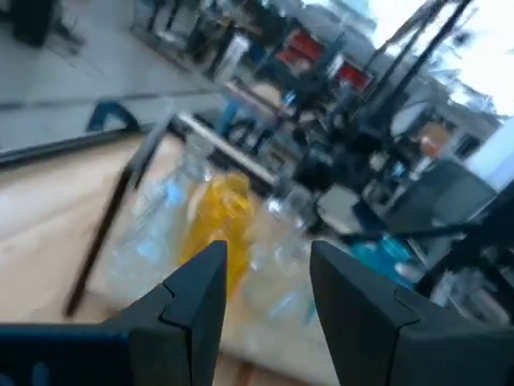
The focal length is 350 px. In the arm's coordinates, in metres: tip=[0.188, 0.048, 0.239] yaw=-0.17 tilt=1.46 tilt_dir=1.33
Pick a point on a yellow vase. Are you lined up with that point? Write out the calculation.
Yellow vase: at (217, 219)
Going straight down, the gripper lands: below the image
Gap right in the image ≈ 0.033 m
Gap up in the image ≈ 0.241 m
Image right, in the arm's axes = (cos(yaw), sin(yaw)) = (cos(-0.17), sin(-0.17)) = (0.986, -0.169)
Image up, in the arm's axes = (-sin(yaw), cos(yaw)) = (0.169, 0.986)
Move = gap right × image right + gap up × image up = 0.033 × (0.986, -0.169) + 0.241 × (0.169, 0.986) = (0.073, 0.232) m
Target = tip + move = (0.188, 0.048) + (0.073, 0.232) = (0.261, 0.280) m
Distance to move = √(0.073² + 0.232²) = 0.243 m
Lined up (within 0.02 m)? 0.243 ≥ 0.02, so no
